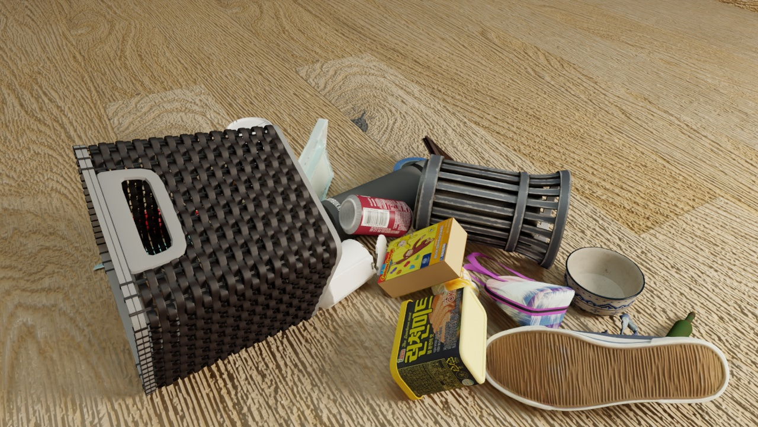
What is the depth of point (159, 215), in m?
0.93
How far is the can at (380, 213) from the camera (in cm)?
89.0
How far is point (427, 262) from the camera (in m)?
0.82
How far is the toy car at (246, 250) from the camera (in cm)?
91.2
